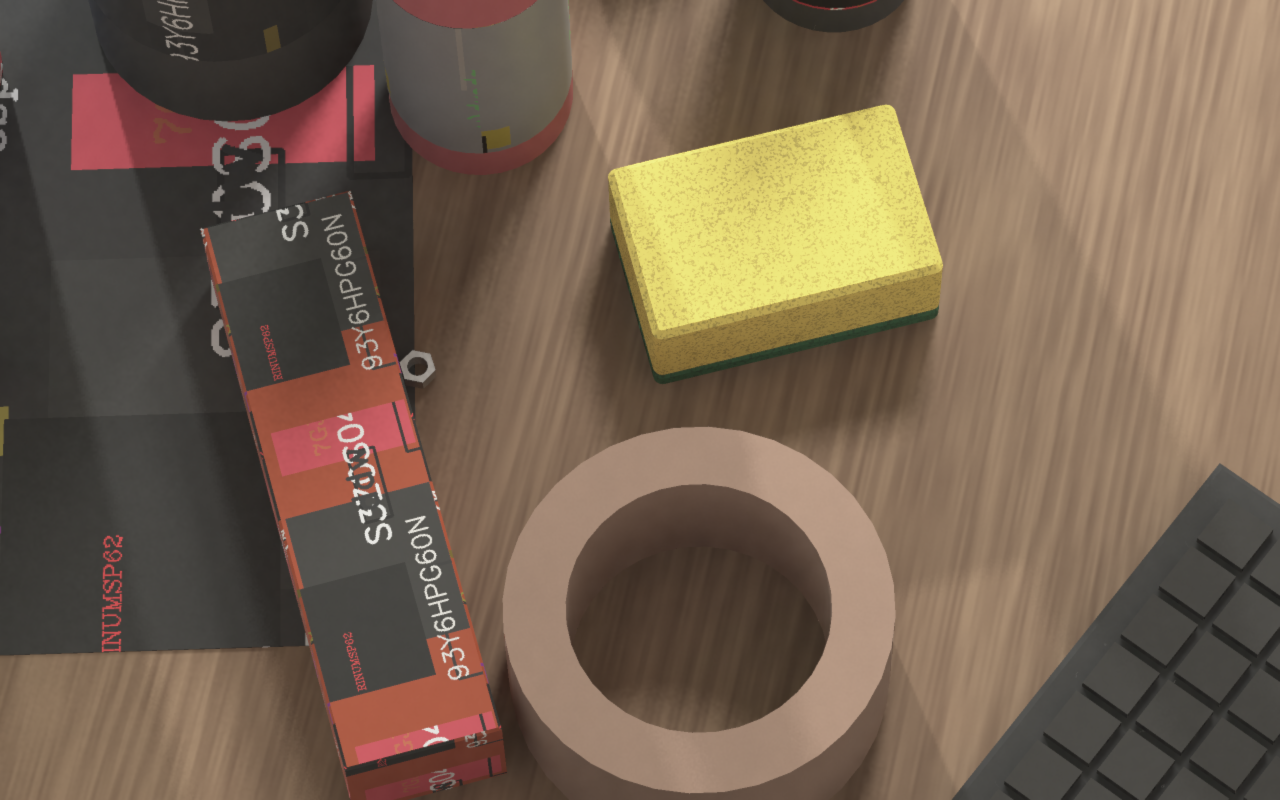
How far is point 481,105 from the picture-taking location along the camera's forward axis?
4.891ft

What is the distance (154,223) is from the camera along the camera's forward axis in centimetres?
152.9

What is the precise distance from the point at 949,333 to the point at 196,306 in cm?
22.8

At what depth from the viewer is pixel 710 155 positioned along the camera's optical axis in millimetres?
1496

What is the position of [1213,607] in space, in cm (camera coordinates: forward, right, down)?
(145.8, 16.7, 6.0)

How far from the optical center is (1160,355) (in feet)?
4.943

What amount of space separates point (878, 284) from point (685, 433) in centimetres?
7.9

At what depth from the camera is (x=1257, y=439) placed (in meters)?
1.495

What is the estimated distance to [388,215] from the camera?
1529mm

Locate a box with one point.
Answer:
[354,502]

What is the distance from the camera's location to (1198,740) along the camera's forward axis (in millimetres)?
1442

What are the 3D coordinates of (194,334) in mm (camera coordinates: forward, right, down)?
(1514, -135, -20)

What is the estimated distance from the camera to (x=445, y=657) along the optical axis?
4.689ft

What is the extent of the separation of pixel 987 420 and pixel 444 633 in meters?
0.184

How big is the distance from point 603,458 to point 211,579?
0.419 feet
